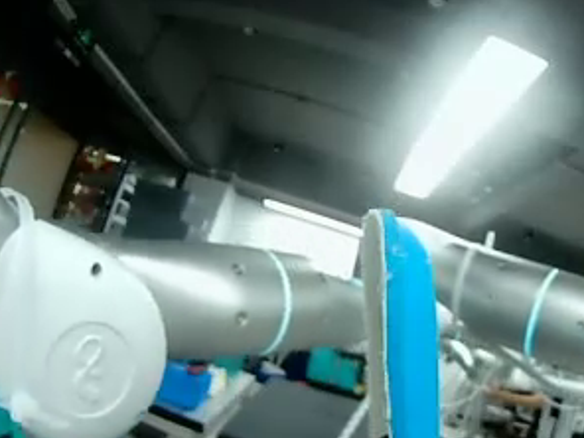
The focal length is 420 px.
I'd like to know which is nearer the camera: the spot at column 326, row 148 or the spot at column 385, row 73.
the spot at column 385, row 73
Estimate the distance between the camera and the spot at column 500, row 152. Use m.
3.03 m
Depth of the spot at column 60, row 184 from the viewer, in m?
3.92 m
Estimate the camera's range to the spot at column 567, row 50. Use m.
1.87 m
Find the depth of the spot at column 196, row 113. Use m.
4.43 m
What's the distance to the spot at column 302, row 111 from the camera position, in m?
4.00 m
